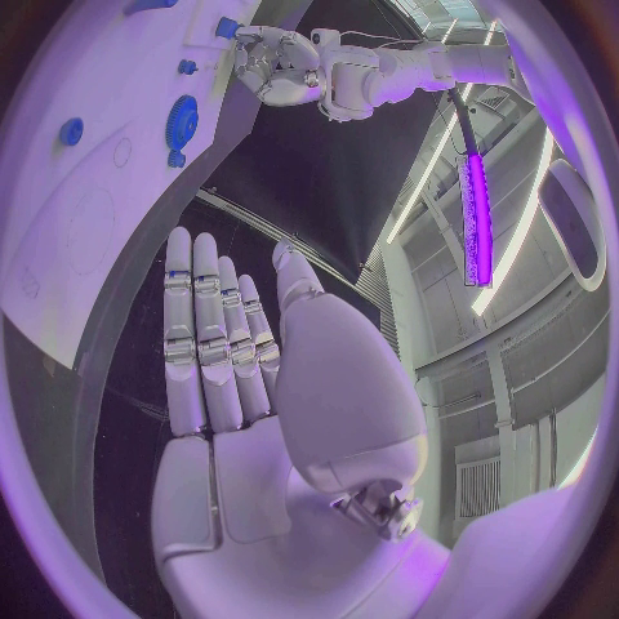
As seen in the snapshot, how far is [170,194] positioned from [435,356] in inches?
93.98

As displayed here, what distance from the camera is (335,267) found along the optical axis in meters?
1.377

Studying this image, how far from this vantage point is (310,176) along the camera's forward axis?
3.313ft

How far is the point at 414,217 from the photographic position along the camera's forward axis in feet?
8.934

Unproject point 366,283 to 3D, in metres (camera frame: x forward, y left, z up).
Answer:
(1.632, -0.617, 0.202)

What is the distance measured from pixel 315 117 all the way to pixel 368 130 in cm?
37.3

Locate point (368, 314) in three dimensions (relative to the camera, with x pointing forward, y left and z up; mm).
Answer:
(1194, -460, -29)

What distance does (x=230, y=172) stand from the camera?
2.906 ft

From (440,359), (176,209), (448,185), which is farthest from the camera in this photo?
(448,185)

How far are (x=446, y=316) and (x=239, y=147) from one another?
2.971 m

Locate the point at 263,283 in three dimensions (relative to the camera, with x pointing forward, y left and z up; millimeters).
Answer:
(843, 197, 102)

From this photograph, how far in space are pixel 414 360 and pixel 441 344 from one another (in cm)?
81.8

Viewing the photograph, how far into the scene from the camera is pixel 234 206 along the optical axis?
3.188ft

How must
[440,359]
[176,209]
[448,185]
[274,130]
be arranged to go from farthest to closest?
[448,185] > [440,359] > [274,130] > [176,209]

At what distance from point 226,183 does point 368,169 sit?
3.166 feet

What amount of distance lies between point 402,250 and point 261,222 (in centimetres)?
270.4

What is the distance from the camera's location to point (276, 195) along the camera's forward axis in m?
1.028

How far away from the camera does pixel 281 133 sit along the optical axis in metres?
0.843

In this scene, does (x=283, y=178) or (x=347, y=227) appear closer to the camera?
(x=283, y=178)

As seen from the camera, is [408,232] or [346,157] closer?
[346,157]

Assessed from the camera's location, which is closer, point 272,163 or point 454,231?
point 272,163

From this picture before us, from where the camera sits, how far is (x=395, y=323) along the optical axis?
1.707 m

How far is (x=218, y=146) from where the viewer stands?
341 millimetres
